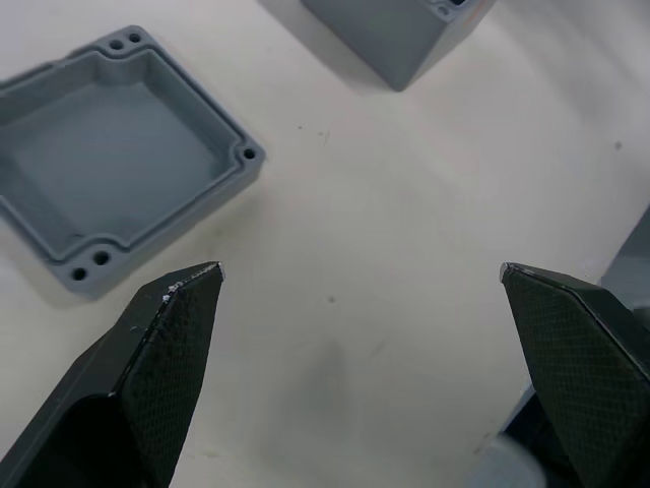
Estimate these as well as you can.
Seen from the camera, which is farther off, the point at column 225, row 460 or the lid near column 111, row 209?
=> The lid near column 111, row 209.
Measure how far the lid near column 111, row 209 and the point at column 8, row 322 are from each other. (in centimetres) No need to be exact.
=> 4 cm.
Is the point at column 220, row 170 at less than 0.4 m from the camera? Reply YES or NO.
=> YES.
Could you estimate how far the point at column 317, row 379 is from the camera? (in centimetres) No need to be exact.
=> 13 cm.
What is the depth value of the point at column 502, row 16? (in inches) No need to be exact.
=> 9 in.
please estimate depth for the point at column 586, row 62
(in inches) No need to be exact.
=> 10 in.
